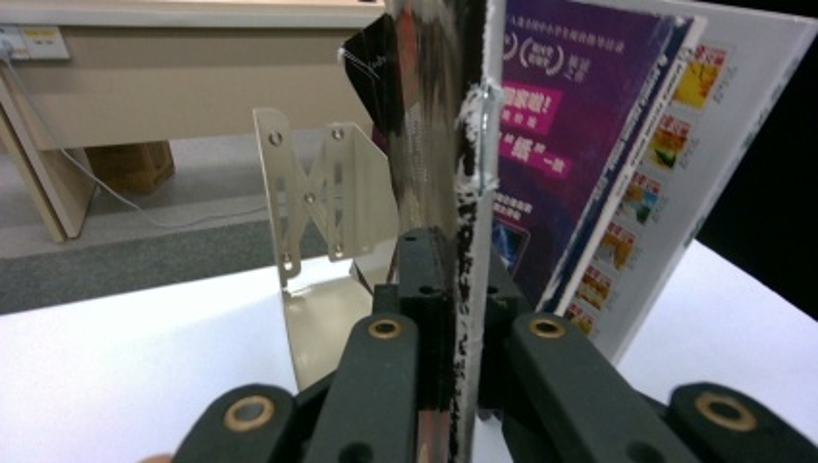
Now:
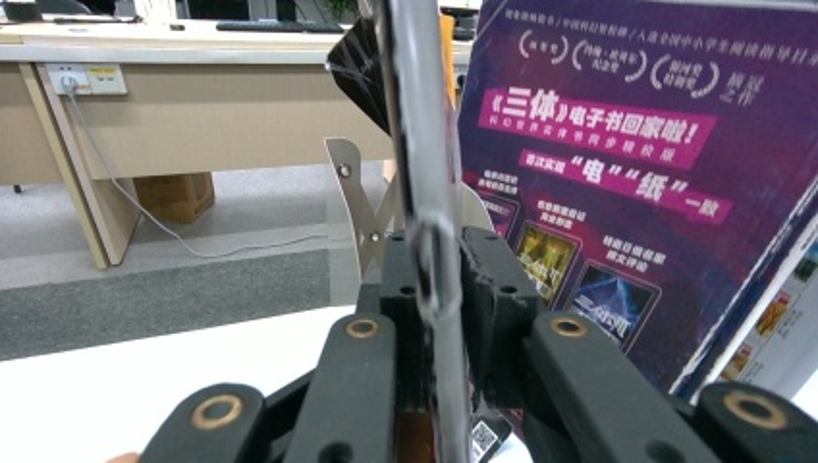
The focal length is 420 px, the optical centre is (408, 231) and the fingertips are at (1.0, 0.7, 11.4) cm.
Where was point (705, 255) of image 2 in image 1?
[556, 204]
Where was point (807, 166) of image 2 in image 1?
[613, 132]
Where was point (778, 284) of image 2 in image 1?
[603, 225]
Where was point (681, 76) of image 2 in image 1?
[540, 56]
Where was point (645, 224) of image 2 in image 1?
[518, 180]
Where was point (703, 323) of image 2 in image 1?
[554, 257]
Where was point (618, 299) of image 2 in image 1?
[501, 244]
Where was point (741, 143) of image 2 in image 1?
[577, 113]
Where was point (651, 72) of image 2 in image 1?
[520, 52]
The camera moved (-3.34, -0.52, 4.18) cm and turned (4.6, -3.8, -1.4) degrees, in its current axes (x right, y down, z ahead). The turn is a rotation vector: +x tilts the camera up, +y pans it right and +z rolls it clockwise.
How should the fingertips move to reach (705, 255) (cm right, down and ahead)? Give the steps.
Same point in image 1: (556, 204)
Lens distortion: small
Without the rotation = (556, 204) rotated by (-4.6, 3.8, 1.4) degrees = (588, 242)
Disparity in x = 588 - 705 = -117 px
Pixels from centre = 588 - 408 = 180 px
Depth = (focal length * move right - pixels from centre * move ahead) / disparity = (420 * (-3.34) - 180 * 4.18) / (-117) = (-1402.8 - 752.4) / (-117) = -2155.2 / (-117) = 18.4 cm
Right of the camera = (x - centre x) * depth / focal length = (705 - 408) * 18.4 / 420 = 13.0 cm
Down from the camera = (y - centre y) * depth / focal length = (255 - 231) * 18.4 / 420 = 1.1 cm
From the fingertips = (right, down, depth) - fingertips = (13.0, 1.1, 18.4) - (1.0, 0.7, 11.4) = (12.0, 0.4, 7.0) cm
Between the fingers? no
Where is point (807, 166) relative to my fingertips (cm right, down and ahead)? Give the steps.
Same point in image 1: (613, 132)
Lens distortion: small
Without the rotation = (613, 132) rotated by (-4.6, 3.8, 1.4) degrees = (647, 170)
Disparity in x = 647 - 807 = -160 px
Pixels from centre = 647 - 408 = 239 px
Depth = (focal length * move right - pixels from centre * move ahead) / disparity = (420 * (-3.34) - 239 * 4.18) / (-160) = (-1402.8 - 999.02) / (-160) = -2401.82 / (-160) = 15.0 cm
Right of the camera ≈ 14.4 cm
Down from the camera ≈ -2.3 cm
From the fingertips = (right, down, depth) - fingertips = (14.4, -2.3, 15.0) - (1.0, 0.7, 11.4) = (13.4, -3.0, 3.6) cm
Between the fingers? no
